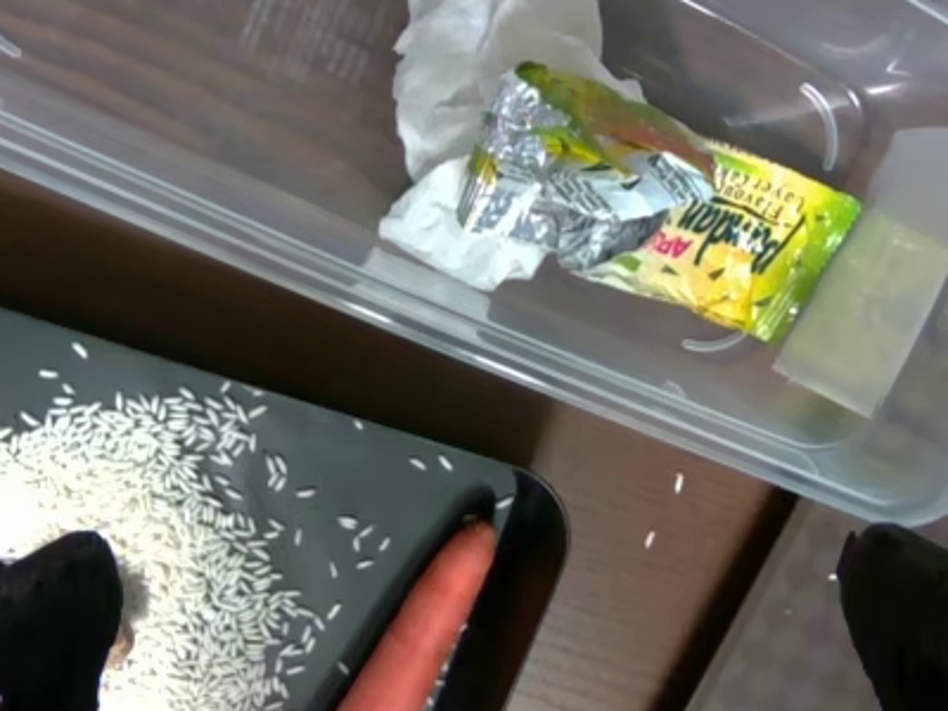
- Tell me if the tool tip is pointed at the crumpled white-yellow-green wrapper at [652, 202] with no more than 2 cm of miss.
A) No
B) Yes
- A
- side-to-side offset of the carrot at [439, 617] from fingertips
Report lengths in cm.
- left by 1.4 cm
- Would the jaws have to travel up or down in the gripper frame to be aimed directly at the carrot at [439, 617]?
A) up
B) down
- B
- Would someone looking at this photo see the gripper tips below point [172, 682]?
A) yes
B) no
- B
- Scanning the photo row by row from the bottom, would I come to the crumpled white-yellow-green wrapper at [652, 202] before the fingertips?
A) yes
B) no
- B
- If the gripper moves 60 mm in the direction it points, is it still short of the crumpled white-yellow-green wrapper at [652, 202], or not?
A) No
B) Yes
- B
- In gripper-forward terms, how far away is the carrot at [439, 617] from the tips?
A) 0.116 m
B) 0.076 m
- A
